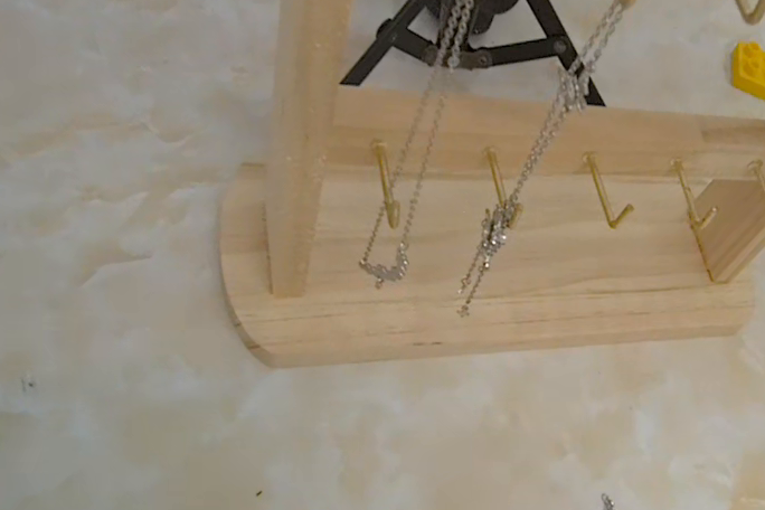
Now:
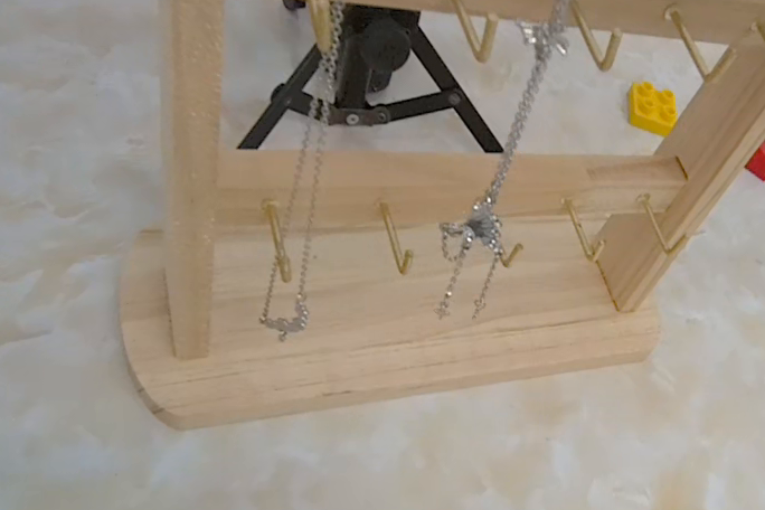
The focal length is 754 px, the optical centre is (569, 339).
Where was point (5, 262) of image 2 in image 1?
[110, 182]
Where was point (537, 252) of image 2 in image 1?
[640, 213]
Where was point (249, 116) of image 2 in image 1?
[354, 52]
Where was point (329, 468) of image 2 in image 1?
[413, 417]
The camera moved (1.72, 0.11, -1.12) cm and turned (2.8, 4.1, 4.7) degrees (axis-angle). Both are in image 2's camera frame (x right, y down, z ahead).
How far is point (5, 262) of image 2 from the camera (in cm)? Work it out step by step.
Same point in image 1: (110, 182)
Lens distortion: small, but non-square pixels can throw off triangulation
Estimated depth ≈ 29.7 cm
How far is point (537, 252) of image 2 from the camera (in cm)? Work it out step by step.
Same point in image 1: (640, 213)
Lens distortion: small, but non-square pixels can throw off triangulation
Estimated depth ≈ 39.7 cm
